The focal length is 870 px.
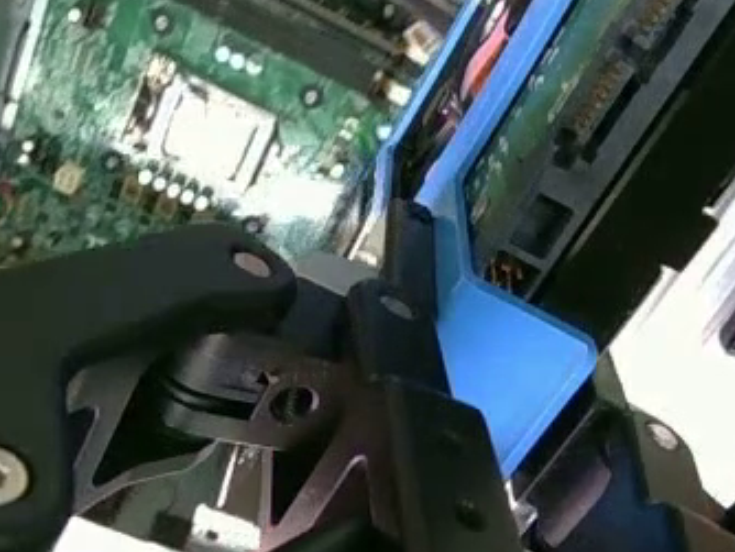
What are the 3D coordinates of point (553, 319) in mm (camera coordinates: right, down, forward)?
(27, 6, 125)

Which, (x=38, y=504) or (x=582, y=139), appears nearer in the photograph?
(x=38, y=504)

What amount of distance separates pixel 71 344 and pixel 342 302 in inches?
1.80

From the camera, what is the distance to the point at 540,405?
0.128 meters

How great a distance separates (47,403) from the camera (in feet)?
0.250

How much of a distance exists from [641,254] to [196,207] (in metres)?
0.344

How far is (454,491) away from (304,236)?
14.85 inches

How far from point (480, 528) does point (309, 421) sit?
0.037 m

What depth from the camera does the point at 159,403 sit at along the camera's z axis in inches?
4.08

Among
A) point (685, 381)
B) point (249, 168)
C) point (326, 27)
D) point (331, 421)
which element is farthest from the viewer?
point (685, 381)

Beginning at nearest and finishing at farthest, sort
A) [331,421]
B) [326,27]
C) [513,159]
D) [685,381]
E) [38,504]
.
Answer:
[38,504] → [331,421] → [513,159] → [326,27] → [685,381]

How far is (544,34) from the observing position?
149 millimetres

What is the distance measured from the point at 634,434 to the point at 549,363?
1.6cm

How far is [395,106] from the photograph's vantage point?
1.372 ft

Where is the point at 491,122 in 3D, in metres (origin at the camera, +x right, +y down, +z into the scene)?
(0.023, -0.027, 0.159)

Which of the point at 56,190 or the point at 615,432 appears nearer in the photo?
the point at 615,432

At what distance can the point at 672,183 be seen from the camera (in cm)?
12.0

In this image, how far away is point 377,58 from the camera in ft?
1.320

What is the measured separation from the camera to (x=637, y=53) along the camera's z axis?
119mm

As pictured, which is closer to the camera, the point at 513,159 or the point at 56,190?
the point at 513,159

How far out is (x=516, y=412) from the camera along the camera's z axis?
0.129 meters

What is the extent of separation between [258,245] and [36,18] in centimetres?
35.8

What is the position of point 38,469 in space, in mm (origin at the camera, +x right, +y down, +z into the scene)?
(-26, 15, 70)
